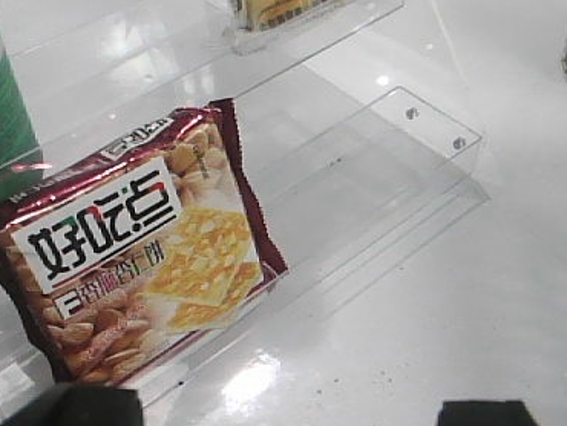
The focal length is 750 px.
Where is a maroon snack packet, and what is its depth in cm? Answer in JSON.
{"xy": [135, 252], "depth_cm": 37.3}
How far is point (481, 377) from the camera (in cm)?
42.7
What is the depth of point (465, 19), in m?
0.66
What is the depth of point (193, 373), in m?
0.43
